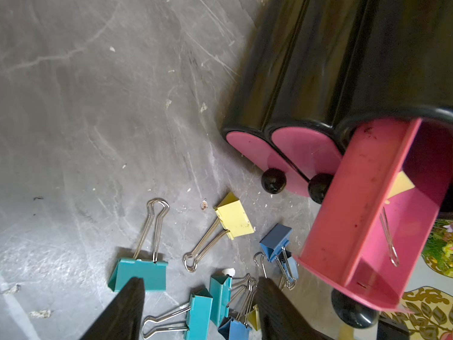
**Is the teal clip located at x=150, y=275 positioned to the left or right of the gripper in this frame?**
Left.

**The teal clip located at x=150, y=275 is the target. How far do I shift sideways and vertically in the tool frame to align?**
4 cm left, 8 cm down.

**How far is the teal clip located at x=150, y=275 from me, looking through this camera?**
20 cm.

